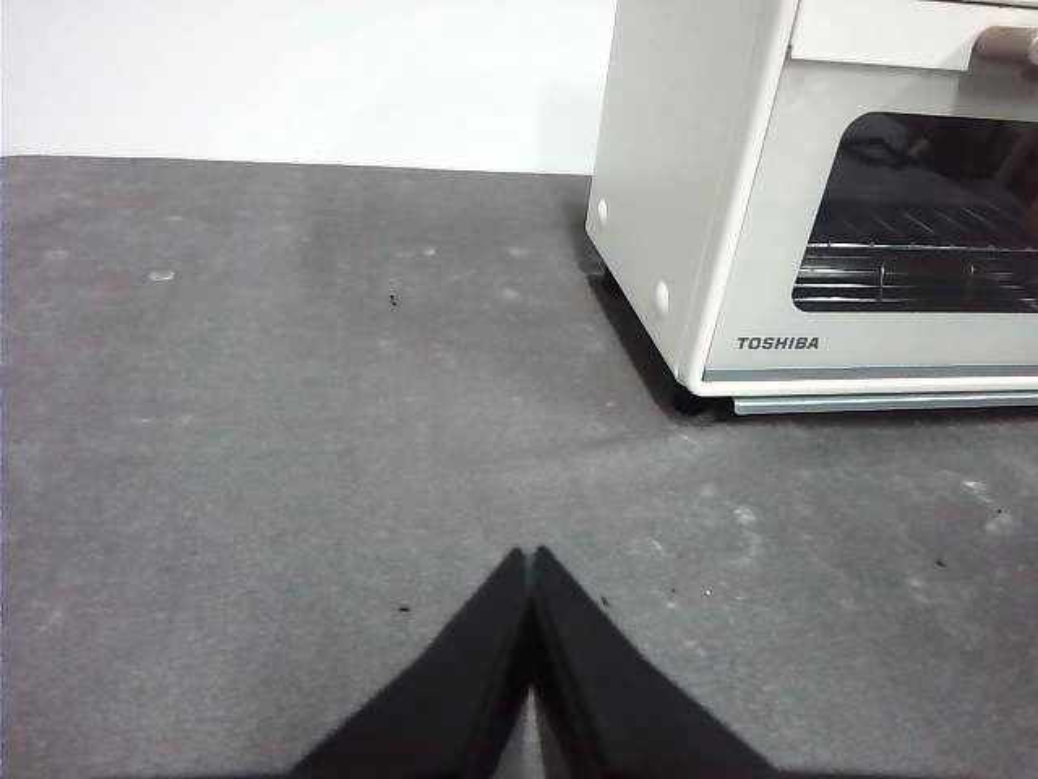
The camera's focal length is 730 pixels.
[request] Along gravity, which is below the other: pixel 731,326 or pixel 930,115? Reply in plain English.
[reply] It's pixel 731,326.
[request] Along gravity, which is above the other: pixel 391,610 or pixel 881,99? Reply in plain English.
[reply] Pixel 881,99 is higher.
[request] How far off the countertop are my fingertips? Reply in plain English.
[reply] I'd estimate 4.8 inches.
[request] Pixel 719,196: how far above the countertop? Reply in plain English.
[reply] It's 4.7 inches up.
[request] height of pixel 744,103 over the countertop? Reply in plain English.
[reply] It's 6.2 inches up.
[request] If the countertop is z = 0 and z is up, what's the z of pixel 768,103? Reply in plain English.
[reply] It's 6.3 inches up.
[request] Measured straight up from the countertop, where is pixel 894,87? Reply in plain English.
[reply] Its height is 6.6 inches.
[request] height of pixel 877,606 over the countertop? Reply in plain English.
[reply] It's 0.0 inches up.
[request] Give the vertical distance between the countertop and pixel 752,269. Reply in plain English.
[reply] It's 3.6 inches up.
